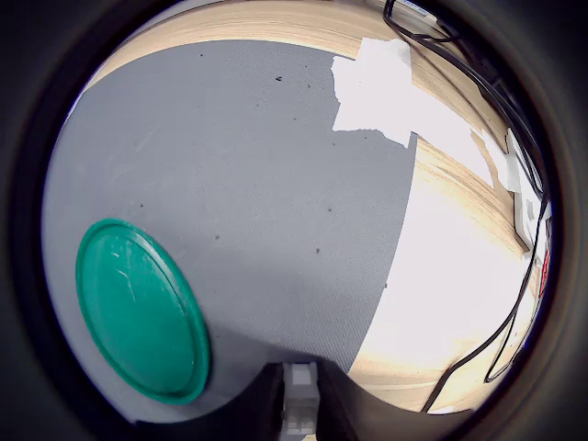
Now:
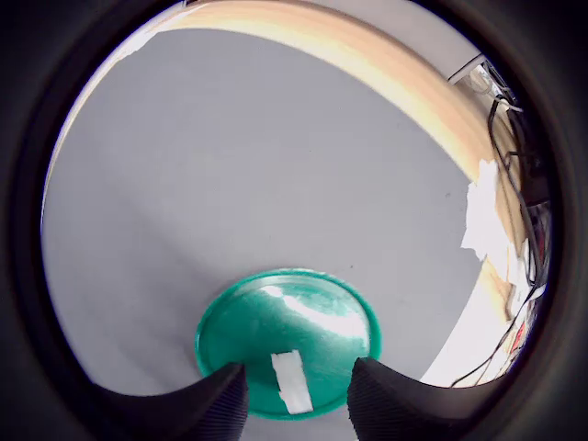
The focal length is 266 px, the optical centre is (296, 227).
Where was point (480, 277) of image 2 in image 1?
[415, 173]
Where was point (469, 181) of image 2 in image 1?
[333, 54]
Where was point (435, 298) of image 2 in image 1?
[295, 218]
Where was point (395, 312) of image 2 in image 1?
[215, 250]
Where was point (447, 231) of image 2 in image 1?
[290, 116]
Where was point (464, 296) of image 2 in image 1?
[381, 209]
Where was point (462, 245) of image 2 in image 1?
[337, 127]
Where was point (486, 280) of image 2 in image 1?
[438, 181]
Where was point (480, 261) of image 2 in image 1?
[405, 146]
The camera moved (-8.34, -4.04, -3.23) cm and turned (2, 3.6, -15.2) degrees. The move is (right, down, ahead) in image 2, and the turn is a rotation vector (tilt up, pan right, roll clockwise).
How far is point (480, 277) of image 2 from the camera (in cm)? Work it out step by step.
Same point in image 1: (415, 173)
Lens distortion: too large to triangulate
Depth ~ 12.7 cm
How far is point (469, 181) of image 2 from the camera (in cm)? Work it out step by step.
Same point in image 1: (333, 54)
Lens distortion: too large to triangulate
Depth ~ 13.0 cm
